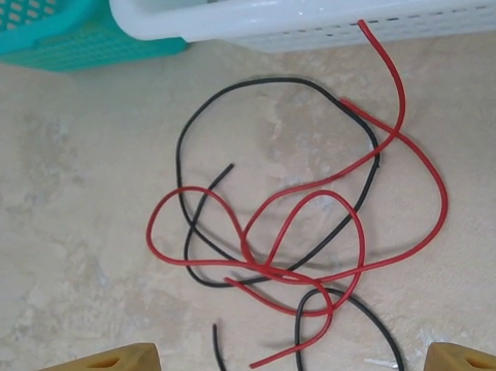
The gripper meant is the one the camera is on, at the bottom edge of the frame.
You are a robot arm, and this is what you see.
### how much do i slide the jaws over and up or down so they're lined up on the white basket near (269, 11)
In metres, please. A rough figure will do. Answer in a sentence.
Translate 0.01 meters left and 0.07 meters up.

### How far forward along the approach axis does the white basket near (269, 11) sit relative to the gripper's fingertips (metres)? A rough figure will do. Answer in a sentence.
The white basket near (269, 11) is 0.12 meters ahead.

